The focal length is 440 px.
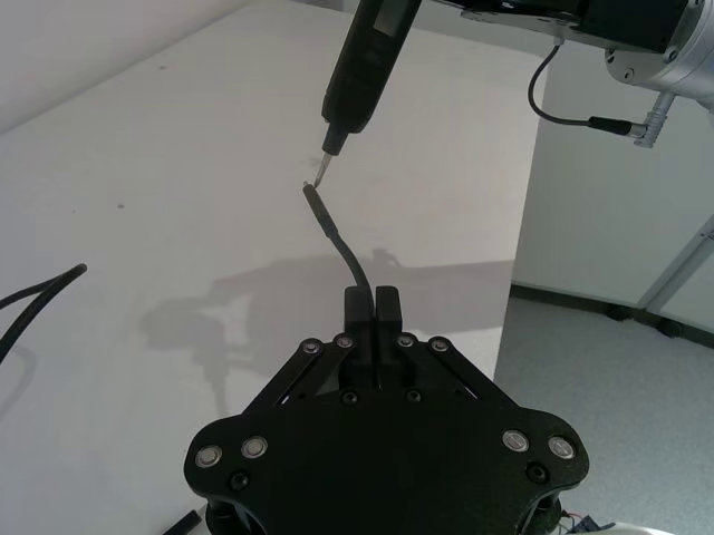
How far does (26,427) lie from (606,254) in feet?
4.123

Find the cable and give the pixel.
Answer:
[336,236]

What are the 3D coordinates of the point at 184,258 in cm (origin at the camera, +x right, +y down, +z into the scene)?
(-14.3, -1.0, 36.6)

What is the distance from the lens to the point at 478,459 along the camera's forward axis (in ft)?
0.321

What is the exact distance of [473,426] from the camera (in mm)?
106

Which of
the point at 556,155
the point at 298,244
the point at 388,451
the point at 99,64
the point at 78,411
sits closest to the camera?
the point at 388,451

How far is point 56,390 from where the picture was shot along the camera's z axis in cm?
28.5

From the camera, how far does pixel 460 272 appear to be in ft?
1.251

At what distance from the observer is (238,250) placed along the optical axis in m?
0.377

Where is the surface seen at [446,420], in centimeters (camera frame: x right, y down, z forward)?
(2.2, 3.7, 10.7)

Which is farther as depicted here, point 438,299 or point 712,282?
point 712,282

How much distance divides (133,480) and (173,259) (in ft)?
0.570

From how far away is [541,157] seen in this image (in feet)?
3.394

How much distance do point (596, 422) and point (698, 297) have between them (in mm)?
438

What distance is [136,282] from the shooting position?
346mm

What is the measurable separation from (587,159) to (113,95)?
95.8 cm

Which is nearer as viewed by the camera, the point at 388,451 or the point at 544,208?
the point at 388,451

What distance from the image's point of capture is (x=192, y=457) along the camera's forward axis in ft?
0.331
